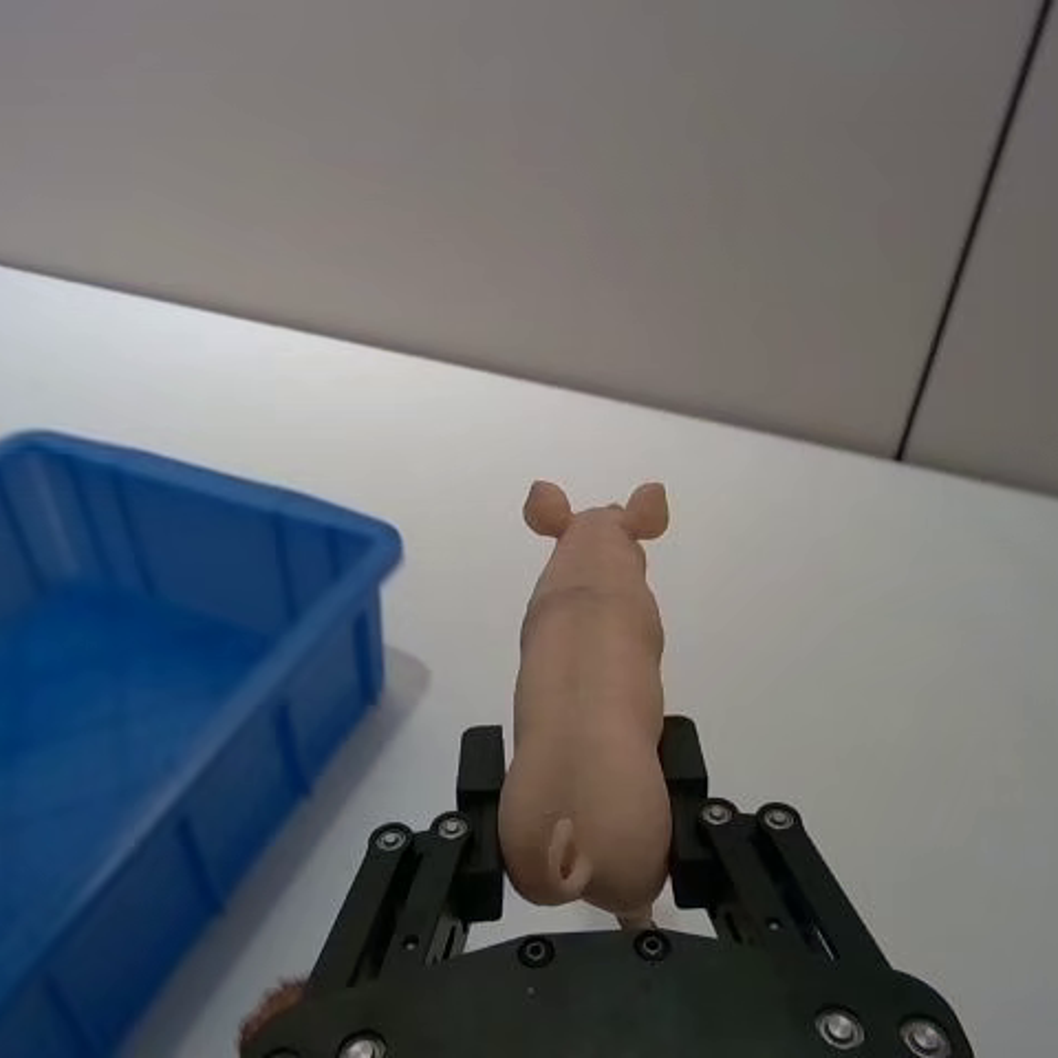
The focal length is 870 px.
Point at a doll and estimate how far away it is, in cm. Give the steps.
Position in the image: (587, 684)
Edges: (514, 704), (662, 704)
Apparent size = 662 - 514 = 148 px
True size ~ 2.8 cm
Depth = focal length * true size / apparent size = 870 * 2.8 / 148 = 16.5 cm
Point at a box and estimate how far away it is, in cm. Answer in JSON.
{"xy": [117, 472], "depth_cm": 33.9}
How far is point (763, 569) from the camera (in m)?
0.42
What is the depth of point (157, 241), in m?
0.62
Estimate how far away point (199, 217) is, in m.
0.60
